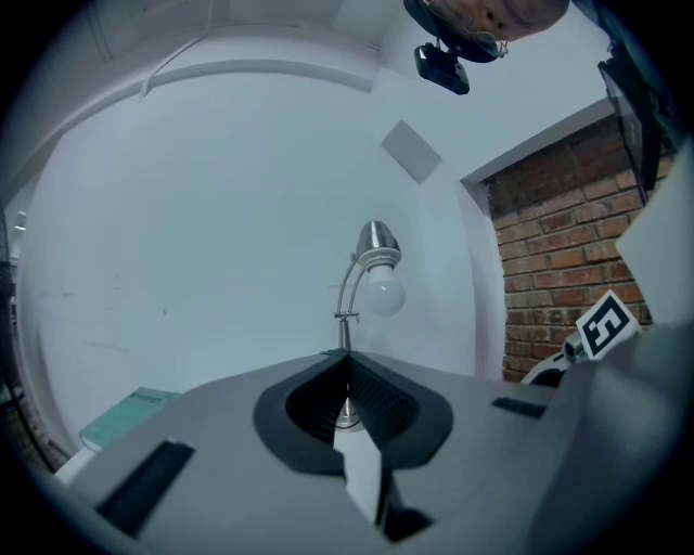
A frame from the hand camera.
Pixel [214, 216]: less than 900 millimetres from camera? Yes
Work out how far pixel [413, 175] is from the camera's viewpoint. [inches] About 23.0 inches
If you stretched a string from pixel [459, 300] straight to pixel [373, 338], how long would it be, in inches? About 11.9 inches
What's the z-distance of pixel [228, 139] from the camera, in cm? About 37.0 centimetres
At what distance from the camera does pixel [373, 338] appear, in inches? About 17.9 inches
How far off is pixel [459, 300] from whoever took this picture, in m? About 0.463 metres
